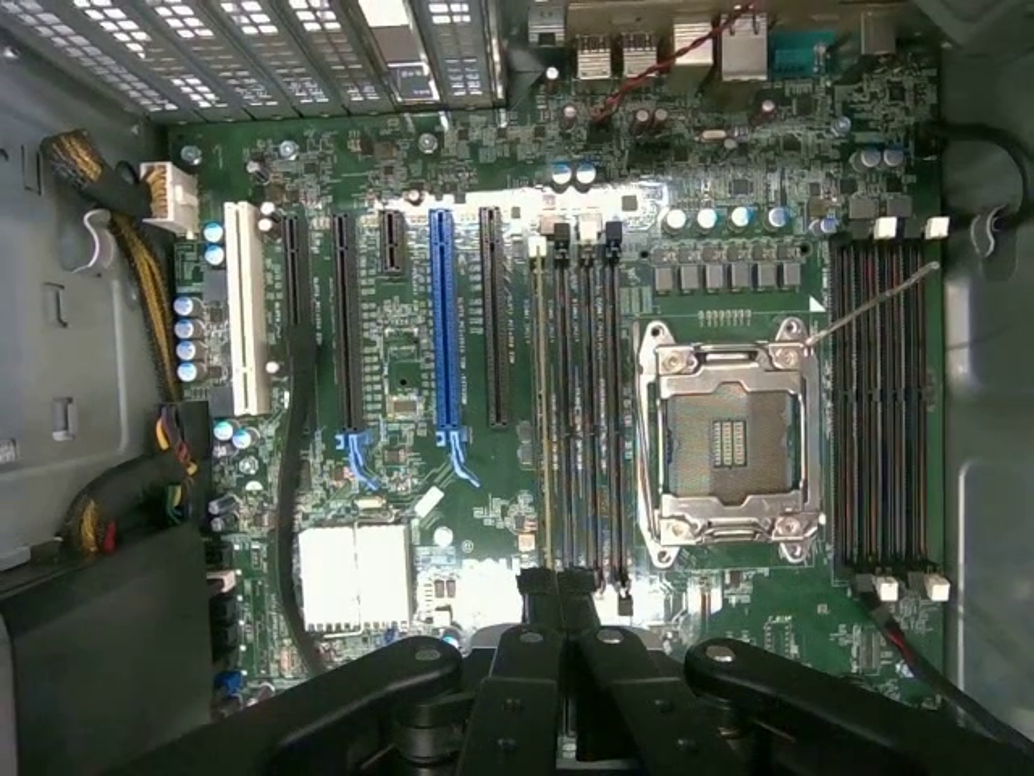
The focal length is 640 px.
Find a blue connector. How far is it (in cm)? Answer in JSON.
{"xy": [443, 270], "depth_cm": 26.2}
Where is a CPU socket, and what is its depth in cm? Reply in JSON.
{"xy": [727, 424], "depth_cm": 26.4}
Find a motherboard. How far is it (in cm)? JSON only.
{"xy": [569, 303], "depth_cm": 26.4}
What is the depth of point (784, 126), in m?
0.26
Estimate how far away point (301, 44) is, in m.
0.21
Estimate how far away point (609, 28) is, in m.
0.24
